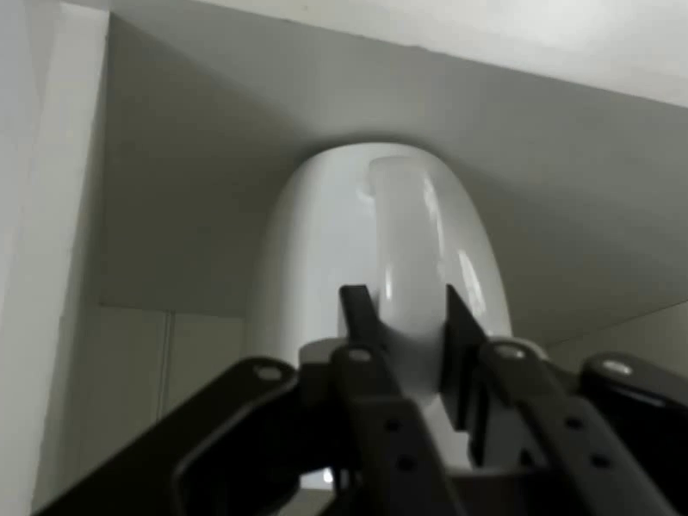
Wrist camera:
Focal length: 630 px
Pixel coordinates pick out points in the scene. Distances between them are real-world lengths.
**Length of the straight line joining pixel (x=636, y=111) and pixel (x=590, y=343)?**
28.7 centimetres

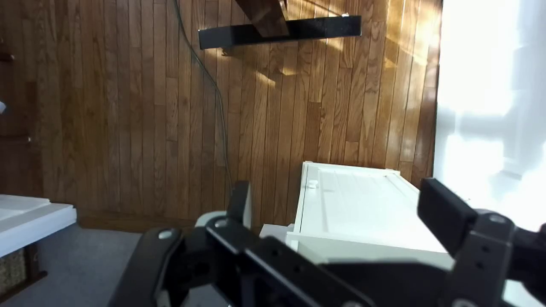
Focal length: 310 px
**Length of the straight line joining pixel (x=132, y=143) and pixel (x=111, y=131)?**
11.8 centimetres

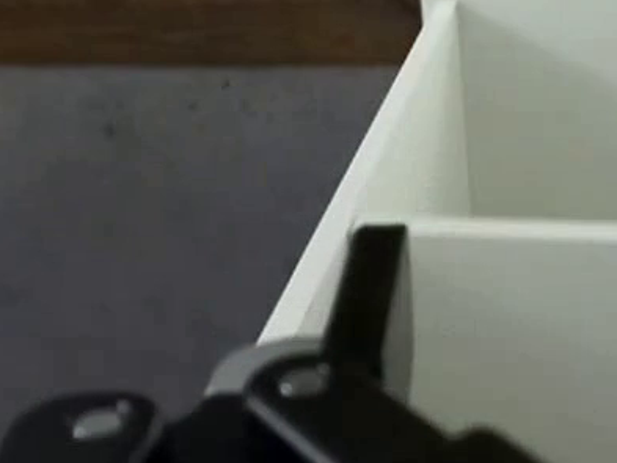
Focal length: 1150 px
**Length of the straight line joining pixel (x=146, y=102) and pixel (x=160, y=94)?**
3.1 centimetres

